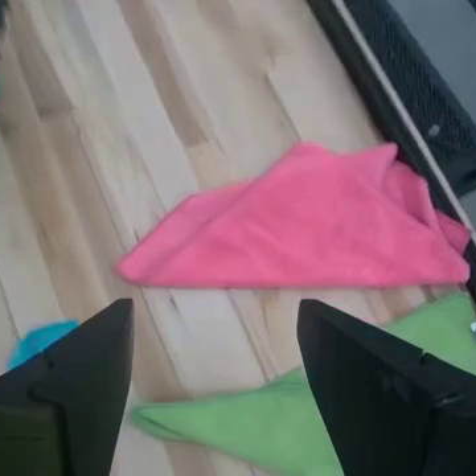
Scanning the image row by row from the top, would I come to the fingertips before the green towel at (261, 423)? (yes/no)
yes
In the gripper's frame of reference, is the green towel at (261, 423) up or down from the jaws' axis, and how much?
down by 235mm
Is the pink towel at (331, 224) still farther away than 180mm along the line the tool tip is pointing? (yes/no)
yes
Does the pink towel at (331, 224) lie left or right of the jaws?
right
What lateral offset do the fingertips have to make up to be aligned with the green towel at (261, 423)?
right by 67mm
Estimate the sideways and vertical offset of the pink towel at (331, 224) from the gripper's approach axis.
right by 153mm / down by 86mm
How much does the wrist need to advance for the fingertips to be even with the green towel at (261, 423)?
208mm
